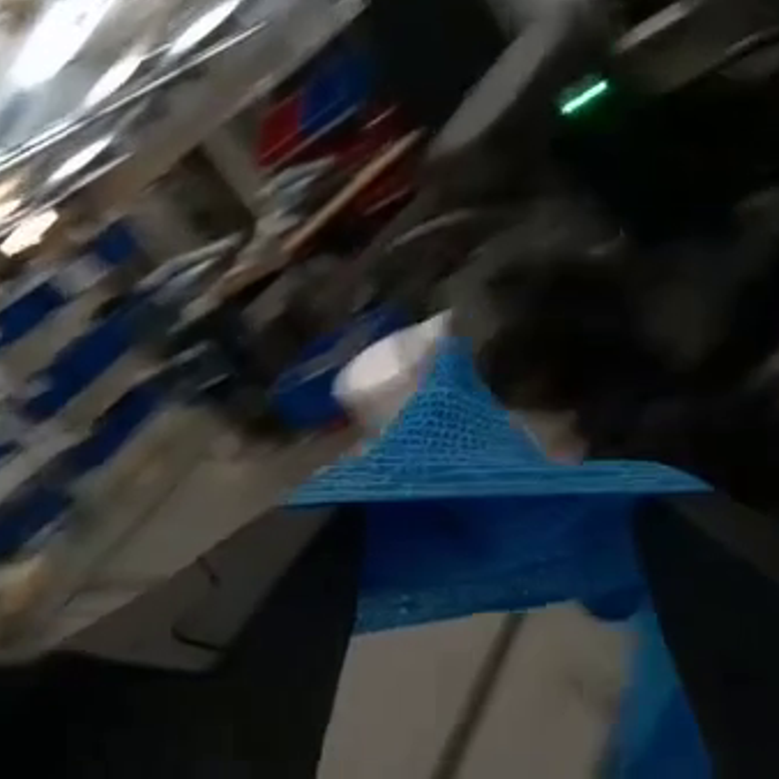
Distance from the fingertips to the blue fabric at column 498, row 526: 0.005 metres.
